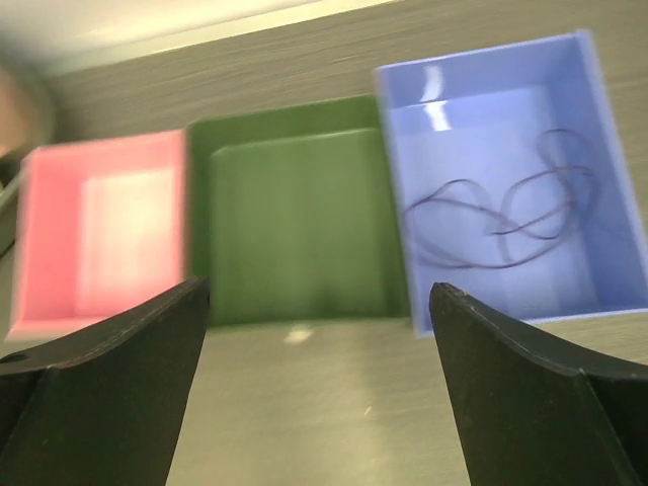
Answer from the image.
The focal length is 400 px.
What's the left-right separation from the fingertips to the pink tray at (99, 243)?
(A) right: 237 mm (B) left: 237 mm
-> B
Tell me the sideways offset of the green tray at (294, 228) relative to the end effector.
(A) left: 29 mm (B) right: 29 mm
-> A
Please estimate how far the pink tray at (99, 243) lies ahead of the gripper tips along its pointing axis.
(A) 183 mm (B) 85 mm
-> A
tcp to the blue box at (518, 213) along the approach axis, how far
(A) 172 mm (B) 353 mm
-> A
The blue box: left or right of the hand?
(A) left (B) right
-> B
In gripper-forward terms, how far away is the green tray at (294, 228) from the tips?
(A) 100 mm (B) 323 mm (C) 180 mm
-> C
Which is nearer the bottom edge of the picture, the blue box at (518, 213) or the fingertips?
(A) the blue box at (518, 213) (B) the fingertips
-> B
